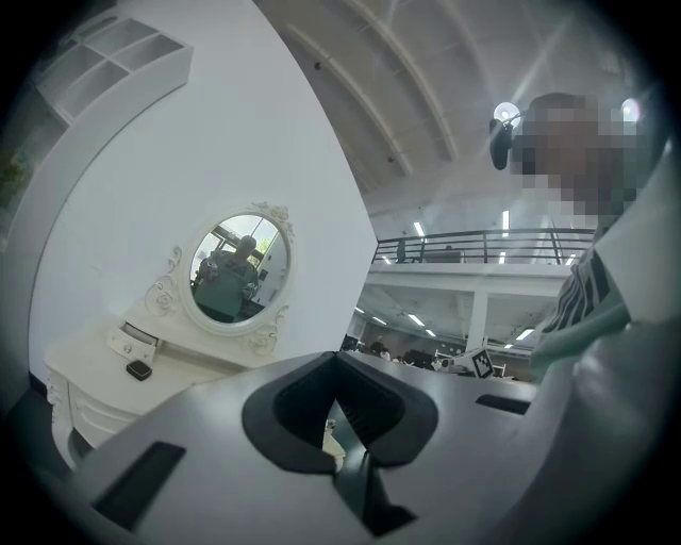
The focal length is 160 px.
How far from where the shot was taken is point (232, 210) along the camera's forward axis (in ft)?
2.082

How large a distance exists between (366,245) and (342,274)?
1.338 ft

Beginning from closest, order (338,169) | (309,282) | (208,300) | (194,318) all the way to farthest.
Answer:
(194,318) < (208,300) < (309,282) < (338,169)

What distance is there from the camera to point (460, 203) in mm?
3685

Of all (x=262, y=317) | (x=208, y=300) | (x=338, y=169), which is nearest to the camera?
(x=208, y=300)

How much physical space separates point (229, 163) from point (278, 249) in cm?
51.4

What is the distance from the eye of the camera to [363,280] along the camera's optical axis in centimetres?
138.5

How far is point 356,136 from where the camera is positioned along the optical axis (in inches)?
159.52

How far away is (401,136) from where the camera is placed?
12.262ft

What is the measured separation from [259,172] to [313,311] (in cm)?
84.9

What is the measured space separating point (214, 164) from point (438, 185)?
17.714 feet

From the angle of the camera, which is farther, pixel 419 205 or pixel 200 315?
pixel 419 205

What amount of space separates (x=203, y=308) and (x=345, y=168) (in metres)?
1.342

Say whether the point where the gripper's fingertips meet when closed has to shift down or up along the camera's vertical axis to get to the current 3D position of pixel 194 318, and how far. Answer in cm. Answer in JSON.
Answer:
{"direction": "down", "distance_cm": 14.5}

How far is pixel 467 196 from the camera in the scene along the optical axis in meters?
3.552

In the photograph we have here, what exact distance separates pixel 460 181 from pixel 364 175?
9.843ft

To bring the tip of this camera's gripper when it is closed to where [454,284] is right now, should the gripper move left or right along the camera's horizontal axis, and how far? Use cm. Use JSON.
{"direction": "right", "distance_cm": 211.9}

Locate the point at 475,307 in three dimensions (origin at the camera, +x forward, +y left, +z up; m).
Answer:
(2.109, -2.197, -0.570)

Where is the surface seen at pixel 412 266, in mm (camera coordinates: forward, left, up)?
(3323, -1602, 113)

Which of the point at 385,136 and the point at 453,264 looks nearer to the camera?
the point at 453,264

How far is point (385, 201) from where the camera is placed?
5.013 meters

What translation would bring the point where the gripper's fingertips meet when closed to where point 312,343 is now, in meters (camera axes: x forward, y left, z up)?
(0.879, 0.180, -0.413)

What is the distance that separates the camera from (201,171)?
0.525 m

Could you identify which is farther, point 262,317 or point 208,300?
point 262,317

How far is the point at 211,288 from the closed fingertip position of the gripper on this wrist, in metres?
0.777

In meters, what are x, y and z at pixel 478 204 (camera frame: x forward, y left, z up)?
(3.385, -3.801, 1.828)

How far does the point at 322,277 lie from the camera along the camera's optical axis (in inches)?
40.81
